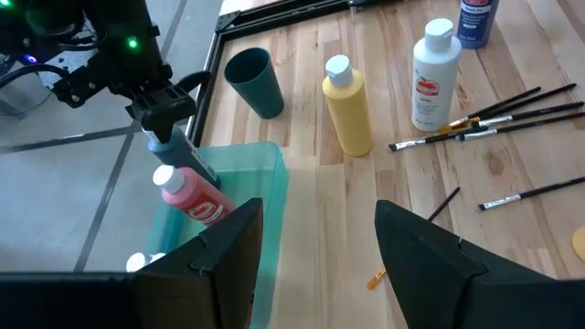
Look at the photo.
| estimated 3D distance, point (x=537, y=154) to the grey paint bottle near (x=175, y=151) | 47 cm |
| farthest of point (x=430, y=178) and point (x=14, y=266) | point (x=14, y=266) |
| depth separation the grey paint bottle near (x=175, y=151) to point (x=61, y=117) | 207 cm |
| estimated 3D distance, point (x=70, y=259) to point (x=430, y=178) | 199 cm |
| point (x=78, y=196) ↔ point (x=152, y=90) distance | 205 cm |
| lens-to-point (x=70, y=259) distance | 166 cm |
| spatial distance point (x=14, y=266) to point (x=61, y=117) | 126 cm |
| point (x=78, y=196) distance from viewpoint | 191 cm |
